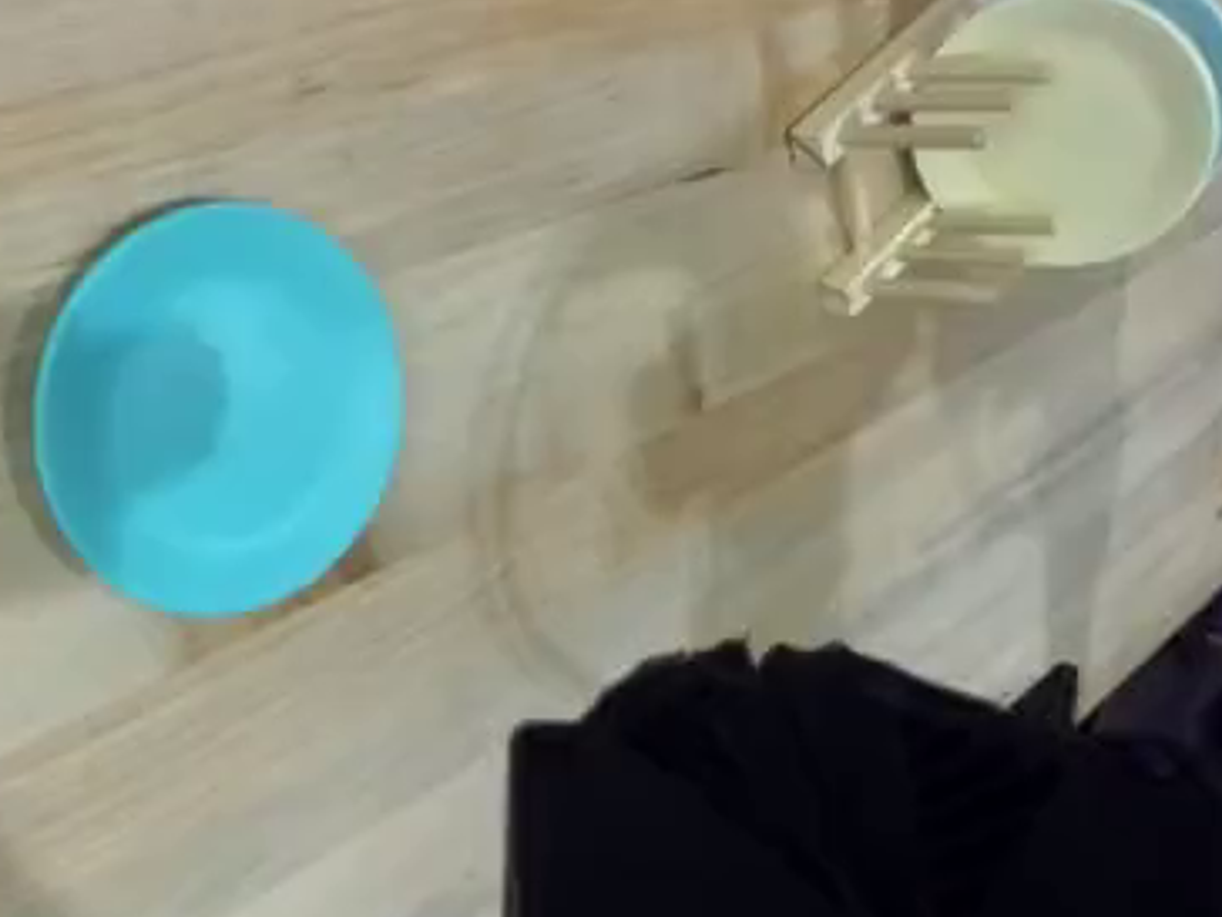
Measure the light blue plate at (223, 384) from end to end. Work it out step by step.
Actual span ≈ 11.3 cm
Edges: (218, 203), (218, 613)
Apparent span = 613 − 203 = 410 px
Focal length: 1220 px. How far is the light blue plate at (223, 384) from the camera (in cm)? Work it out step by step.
Depth = focal length × actual span / apparent span = 1220 × 11.3 / 410 = 33.6 cm
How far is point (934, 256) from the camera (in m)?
0.525
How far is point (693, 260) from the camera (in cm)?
46.1
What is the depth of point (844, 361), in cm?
54.4
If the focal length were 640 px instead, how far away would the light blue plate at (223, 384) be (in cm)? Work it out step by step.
Depth = focal length × actual span / apparent span = 640 × 11.3 / 410 = 17.6 cm
